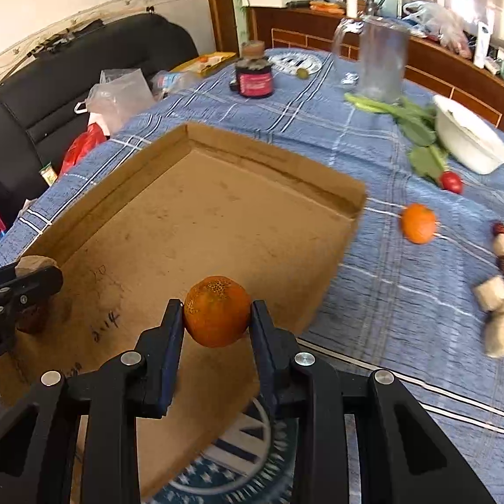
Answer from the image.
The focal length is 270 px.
If this photo were printed mirror-reversed across a two-page spread, which page would the dark red fruit at pixel 32,320 be on, left or right?
Answer:
Right
To switch this shot from landscape to portrait, suppose you rotate it a quarter turn to the right, clockwise. Would the orange tangerine at pixel 217,310 then sit above or below the dark red fruit at pixel 32,320?
Answer:
Below
Suppose someone insists the dark red fruit at pixel 32,320 is not farther from the camera than the orange tangerine at pixel 217,310. Are they right or wrong?
Answer:
Wrong
